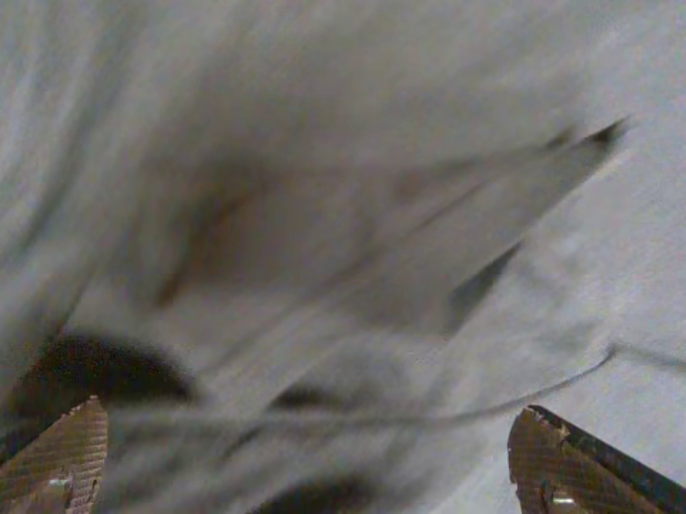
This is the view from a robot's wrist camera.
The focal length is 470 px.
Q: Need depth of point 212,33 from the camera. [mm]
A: 137
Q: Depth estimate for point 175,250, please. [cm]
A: 14.4
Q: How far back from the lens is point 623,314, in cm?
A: 17.7
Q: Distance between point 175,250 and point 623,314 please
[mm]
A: 161
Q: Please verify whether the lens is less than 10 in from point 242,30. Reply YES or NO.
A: YES
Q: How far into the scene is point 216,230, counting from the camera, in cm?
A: 14.5
